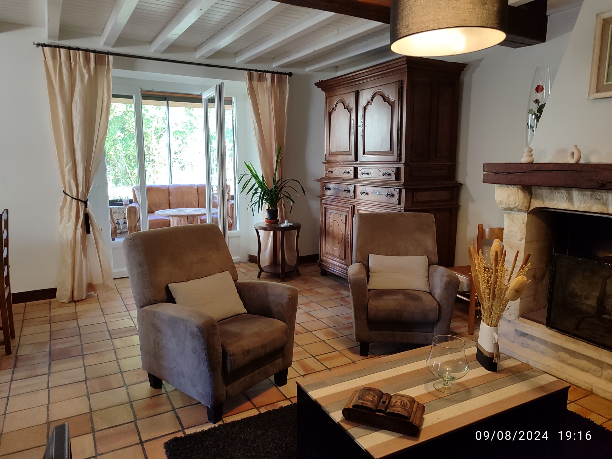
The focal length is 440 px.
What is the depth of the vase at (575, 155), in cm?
280.8
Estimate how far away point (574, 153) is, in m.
2.790
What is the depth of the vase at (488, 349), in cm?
213.6
